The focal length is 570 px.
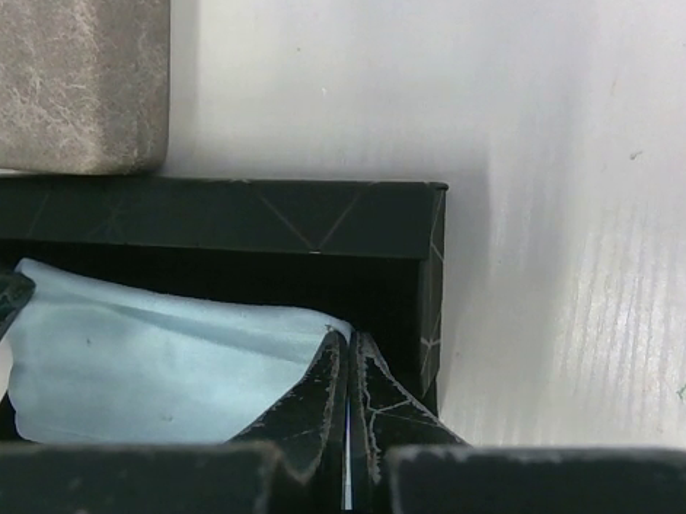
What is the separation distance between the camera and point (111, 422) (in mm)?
190

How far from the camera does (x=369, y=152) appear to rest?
164 mm

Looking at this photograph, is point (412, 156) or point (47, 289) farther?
point (47, 289)

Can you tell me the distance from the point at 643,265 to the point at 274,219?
0.096 m

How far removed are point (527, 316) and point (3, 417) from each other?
18.1cm

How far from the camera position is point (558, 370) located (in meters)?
0.154

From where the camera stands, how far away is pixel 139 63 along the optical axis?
0.546 ft

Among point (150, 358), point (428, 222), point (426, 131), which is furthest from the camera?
point (150, 358)

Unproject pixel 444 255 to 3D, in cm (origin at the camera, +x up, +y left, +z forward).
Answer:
(0.0, -2.9, 16.1)

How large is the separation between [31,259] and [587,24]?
172mm

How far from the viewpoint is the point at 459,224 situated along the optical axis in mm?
158

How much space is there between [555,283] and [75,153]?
13.5 cm

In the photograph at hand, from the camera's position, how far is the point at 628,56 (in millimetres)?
140

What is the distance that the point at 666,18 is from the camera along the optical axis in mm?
136

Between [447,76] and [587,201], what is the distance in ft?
0.164

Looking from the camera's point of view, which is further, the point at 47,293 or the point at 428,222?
the point at 47,293

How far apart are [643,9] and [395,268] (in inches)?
3.44

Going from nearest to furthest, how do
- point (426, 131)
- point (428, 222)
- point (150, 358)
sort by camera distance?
point (428, 222)
point (426, 131)
point (150, 358)

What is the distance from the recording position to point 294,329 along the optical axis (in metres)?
0.158

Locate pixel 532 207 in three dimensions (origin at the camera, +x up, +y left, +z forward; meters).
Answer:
(0.013, -0.051, 0.151)

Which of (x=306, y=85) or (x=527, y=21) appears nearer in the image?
(x=527, y=21)

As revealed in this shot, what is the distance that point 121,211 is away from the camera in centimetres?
16.0

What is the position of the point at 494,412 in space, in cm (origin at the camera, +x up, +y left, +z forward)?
(-4.5, -4.4, 16.2)
